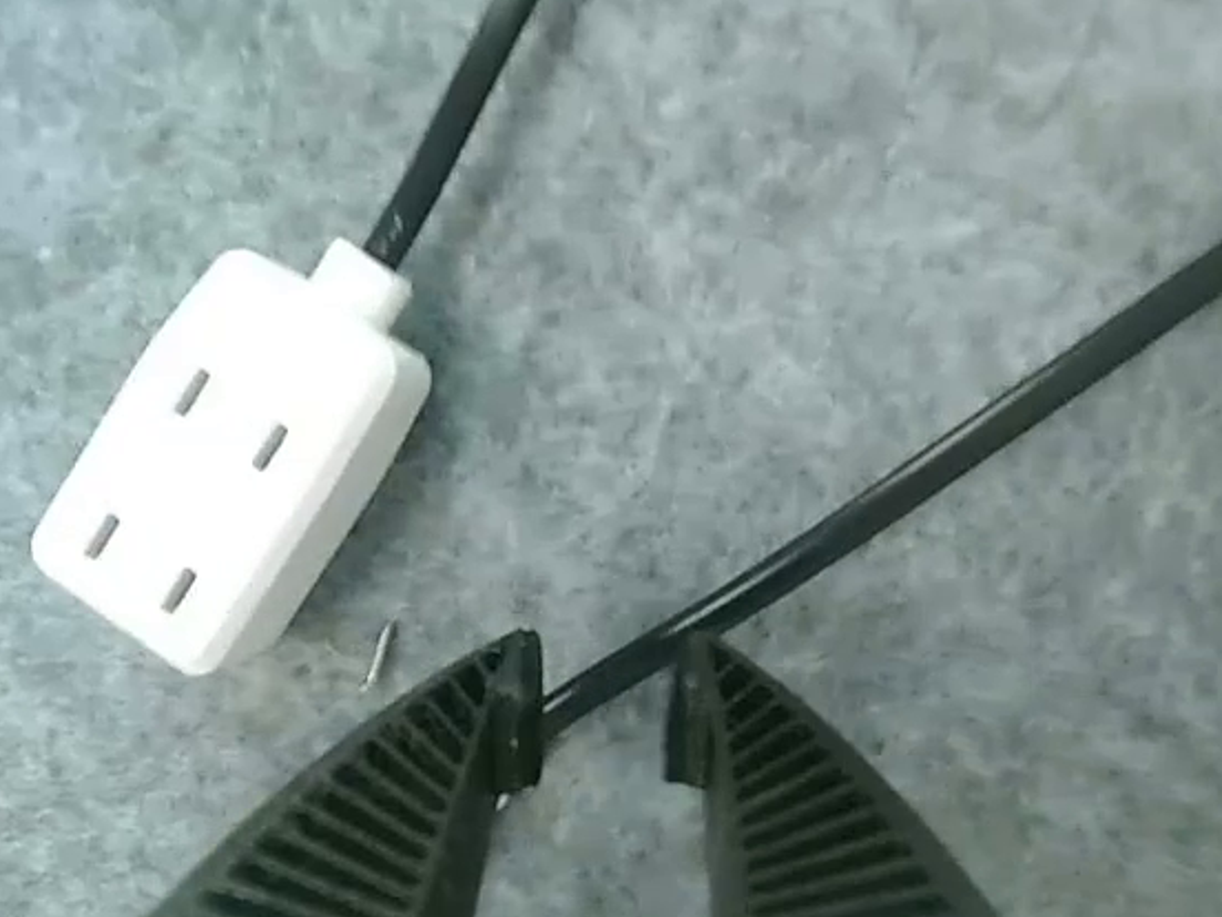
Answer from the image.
Question: Give me the range from the camera to the white outlet socket. Use centimetres.
Answer: Roughly 12 centimeters.

